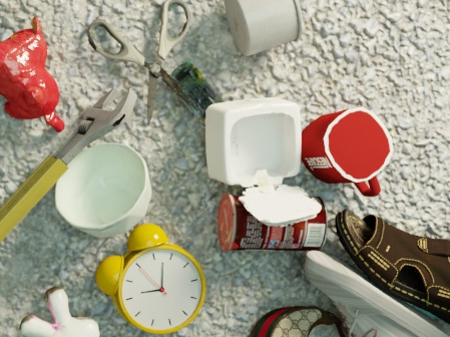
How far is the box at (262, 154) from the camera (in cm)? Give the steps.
Endpoints: (266, 97), (266, 225)
Actual span ≈ 15.1 cm
Span in pixels = 225 − 97 = 128 px
Focal length ≈ 920 px
Distance = focal length × actual span ÷ span in pixels = 920 × 15.1 ÷ 128 = 108.5 cm
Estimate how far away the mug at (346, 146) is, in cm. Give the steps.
Endpoints: (301, 152), (392, 152)
Actual span ≈ 11.1 cm
Span in pixels = 392 − 301 = 91 px
Distance = focal length × actual span ÷ span in pixels = 920 × 11.1 ÷ 91 = 112.2 cm
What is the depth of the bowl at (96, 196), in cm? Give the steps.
Endpoints: (54, 190), (151, 190)
Actual span ≈ 11.5 cm
Span in pixels = 151 − 54 = 97 px
Distance = focal length × actual span ÷ span in pixels = 920 × 11.5 ÷ 97 = 109.1 cm
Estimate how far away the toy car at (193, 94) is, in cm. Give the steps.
Endpoints: (176, 67), (209, 106)
Actual span ≈ 6.2 cm
Span in pixels = √((209 − 176)² + (106 − 67)²) = 51 px
Distance = focal length × actual span ÷ span in pixels = 920 × 6.2 ÷ 51 = 111.8 cm
